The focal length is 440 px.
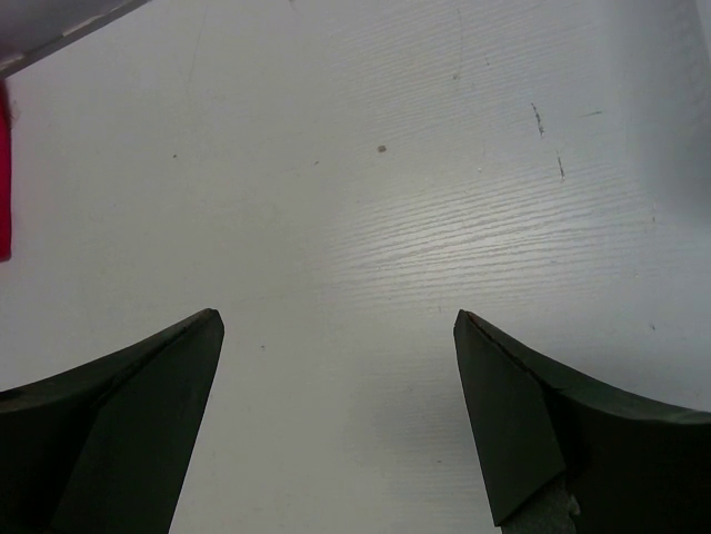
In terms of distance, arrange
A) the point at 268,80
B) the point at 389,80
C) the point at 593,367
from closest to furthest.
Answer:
1. the point at 593,367
2. the point at 389,80
3. the point at 268,80

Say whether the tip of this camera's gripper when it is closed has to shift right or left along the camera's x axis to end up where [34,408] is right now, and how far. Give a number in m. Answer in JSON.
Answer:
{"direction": "left", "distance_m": 0.043}

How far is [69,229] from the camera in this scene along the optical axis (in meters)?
0.463

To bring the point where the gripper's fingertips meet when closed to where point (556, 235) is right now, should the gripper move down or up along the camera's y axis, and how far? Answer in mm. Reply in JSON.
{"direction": "up", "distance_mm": 42}

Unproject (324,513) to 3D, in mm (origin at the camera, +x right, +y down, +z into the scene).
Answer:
(-24, 186, 336)

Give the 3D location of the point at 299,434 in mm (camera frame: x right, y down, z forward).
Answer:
(-45, 129, 348)

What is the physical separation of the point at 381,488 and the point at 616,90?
316mm

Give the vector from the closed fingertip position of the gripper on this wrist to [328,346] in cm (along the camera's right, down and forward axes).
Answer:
(-1.5, 4.0, 19.2)

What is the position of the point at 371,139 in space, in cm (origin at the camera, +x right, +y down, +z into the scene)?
(1.2, -10.3, 33.6)

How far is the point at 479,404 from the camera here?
123mm

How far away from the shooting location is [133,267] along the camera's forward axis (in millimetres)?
424

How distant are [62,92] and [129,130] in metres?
0.120

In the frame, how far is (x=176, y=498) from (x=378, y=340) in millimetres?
221

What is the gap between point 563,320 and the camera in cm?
27.9

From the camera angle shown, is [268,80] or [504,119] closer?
[504,119]

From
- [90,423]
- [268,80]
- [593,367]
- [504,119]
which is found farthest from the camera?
[268,80]

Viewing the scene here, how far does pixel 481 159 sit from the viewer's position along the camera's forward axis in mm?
304

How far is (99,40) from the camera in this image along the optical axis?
460mm

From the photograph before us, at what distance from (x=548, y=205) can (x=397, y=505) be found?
23.7 centimetres

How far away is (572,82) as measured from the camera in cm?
28.4

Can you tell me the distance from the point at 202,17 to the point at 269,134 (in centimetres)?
14.6

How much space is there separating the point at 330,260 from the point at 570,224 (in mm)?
173

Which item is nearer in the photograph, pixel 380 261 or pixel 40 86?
pixel 380 261

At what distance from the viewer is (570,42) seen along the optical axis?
286 millimetres

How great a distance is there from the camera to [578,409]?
0.071 metres

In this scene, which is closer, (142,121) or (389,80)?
(389,80)

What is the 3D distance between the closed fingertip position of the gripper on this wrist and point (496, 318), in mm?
178
